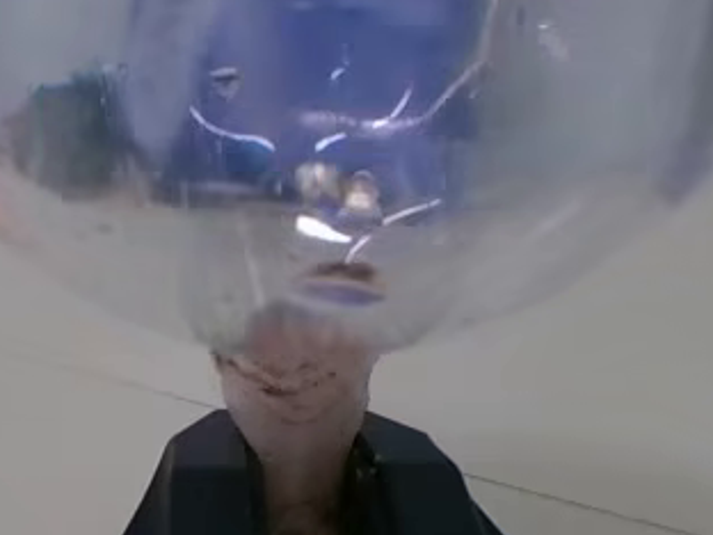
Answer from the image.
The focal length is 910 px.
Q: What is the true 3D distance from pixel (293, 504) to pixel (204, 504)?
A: 1.1 cm
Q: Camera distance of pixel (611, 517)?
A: 18.2 cm
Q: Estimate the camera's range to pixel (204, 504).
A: 7.2 cm
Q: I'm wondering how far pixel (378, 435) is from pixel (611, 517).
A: 11.2 cm
